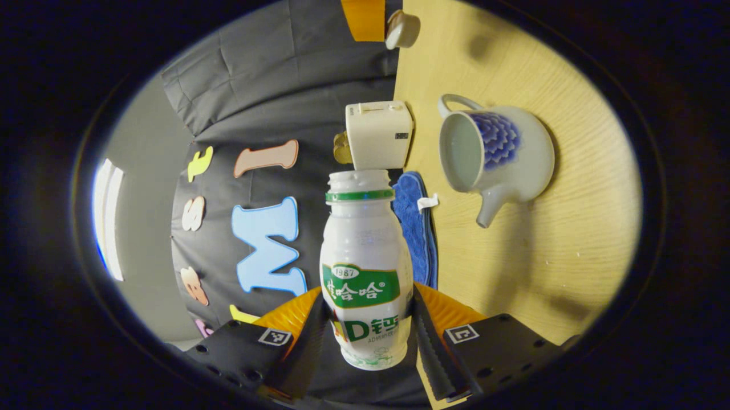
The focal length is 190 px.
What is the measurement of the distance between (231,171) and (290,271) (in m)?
0.539

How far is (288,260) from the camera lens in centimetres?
52.3

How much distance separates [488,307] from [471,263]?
9.1 centimetres

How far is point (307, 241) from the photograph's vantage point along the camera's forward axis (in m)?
0.531

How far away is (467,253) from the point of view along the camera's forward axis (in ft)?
0.851

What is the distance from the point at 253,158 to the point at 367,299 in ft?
2.475

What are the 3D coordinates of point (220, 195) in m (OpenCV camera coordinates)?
(-0.619, -0.064, 0.594)

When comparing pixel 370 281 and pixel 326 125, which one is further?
pixel 326 125

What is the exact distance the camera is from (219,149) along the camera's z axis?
25.24 inches

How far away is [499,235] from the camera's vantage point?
183 millimetres

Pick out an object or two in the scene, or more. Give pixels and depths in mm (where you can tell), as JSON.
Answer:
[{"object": "table", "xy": [530, 267]}, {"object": "bottle", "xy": [365, 267], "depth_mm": 87}, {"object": "lid", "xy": [404, 29]}, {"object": "teapot", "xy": [493, 156]}]

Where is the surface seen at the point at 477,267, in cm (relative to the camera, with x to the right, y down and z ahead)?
(17.2, 10.5, 22.9)

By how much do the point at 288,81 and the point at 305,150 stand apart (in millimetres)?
458

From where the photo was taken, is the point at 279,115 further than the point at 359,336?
Yes

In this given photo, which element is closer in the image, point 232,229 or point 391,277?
point 391,277

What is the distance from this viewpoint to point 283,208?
550 millimetres

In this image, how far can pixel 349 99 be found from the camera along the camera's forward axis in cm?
62.2

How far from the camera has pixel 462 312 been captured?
0.265 feet
